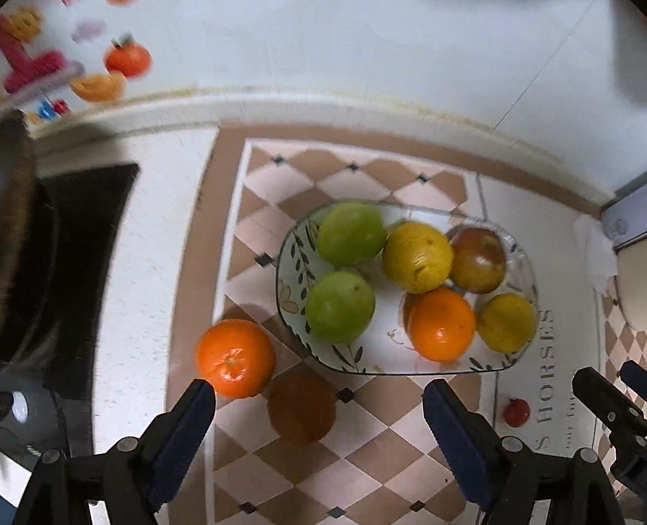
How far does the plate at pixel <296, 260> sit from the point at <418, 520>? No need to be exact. around 29 centimetres
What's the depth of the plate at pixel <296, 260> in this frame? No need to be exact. around 26 centimetres
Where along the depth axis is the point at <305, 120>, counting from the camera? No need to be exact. around 33 centimetres
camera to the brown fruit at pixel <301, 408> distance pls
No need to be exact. around 19 centimetres
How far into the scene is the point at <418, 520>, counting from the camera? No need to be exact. around 21 centimetres
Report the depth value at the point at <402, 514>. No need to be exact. around 21 centimetres
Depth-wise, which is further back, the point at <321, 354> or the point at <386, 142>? the point at <386, 142>
